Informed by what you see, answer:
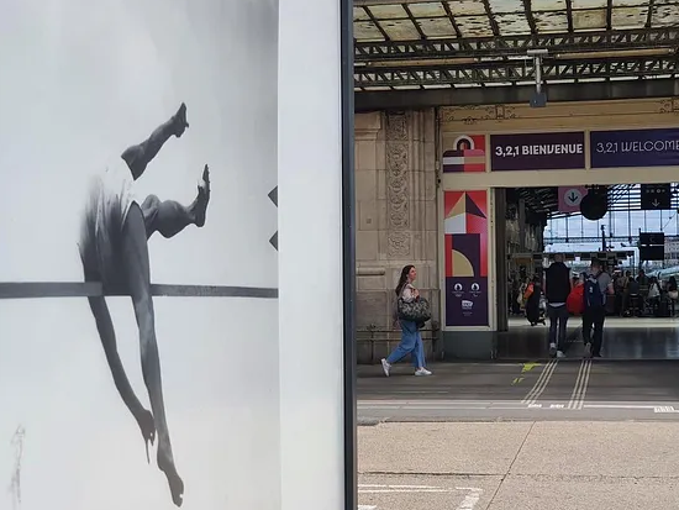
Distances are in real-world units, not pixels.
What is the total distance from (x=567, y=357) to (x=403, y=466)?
1010 centimetres

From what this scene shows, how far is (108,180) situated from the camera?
4.98ft

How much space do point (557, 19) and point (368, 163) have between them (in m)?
4.78

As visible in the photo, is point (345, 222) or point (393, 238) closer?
point (345, 222)

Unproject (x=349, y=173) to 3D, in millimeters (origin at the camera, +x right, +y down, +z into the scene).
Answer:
(31, -242, 2915)

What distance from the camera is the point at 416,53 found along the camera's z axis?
1431 cm

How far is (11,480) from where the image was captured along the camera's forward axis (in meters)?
1.28

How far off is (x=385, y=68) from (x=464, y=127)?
267 centimetres

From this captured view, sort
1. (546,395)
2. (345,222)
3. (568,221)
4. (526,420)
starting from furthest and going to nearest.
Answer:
(568,221), (546,395), (526,420), (345,222)

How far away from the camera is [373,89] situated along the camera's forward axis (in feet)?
54.3

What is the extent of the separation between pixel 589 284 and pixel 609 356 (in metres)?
1.31

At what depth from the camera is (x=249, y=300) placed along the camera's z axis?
217cm

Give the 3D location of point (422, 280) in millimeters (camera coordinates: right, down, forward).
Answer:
(1423, 442, 16812)

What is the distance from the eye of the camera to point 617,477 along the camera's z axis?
7.24m

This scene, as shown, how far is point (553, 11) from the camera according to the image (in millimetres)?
12666

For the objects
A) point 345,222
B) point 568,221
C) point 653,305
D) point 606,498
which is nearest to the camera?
point 345,222

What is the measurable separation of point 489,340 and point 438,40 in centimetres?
562

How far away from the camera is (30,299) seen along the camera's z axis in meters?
1.33

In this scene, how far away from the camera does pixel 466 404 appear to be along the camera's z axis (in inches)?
446

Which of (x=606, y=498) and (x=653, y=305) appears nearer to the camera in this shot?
(x=606, y=498)

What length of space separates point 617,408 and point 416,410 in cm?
220

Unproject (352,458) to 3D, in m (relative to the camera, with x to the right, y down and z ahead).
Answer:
(0.04, 0.60, 2.91)
